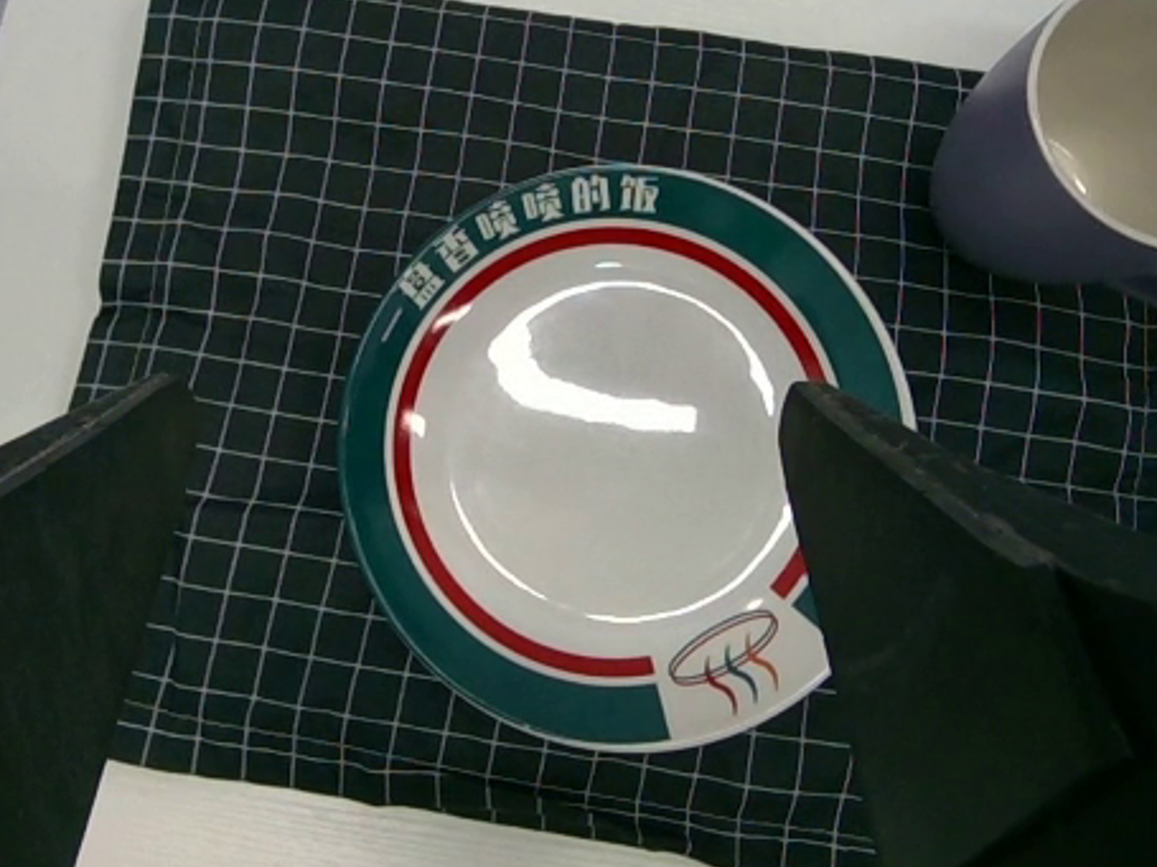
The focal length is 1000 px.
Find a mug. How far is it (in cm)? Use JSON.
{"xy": [1148, 136], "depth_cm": 31.8}
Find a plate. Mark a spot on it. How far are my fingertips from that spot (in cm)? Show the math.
Where the fingertips would meet: at (486, 399), depth: about 14.9 cm
Plate: at (575, 369), depth: about 35.9 cm
Ahead = object depth - fingertip depth = 35.9 - 14.9 = 21.0 cm
Right of the fingertips: about 2.4 cm
Down from the fingertips: about 1.3 cm
Total distance = sqrt(ahead^2 + right^2 + down^2) = sqrt(21.0^2 + 2.4^2 + 1.3^2) = 21.2 cm
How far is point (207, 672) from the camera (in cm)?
33.9
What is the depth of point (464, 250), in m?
0.36
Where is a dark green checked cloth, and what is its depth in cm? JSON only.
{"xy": [316, 123], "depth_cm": 37.9}
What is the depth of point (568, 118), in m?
0.38
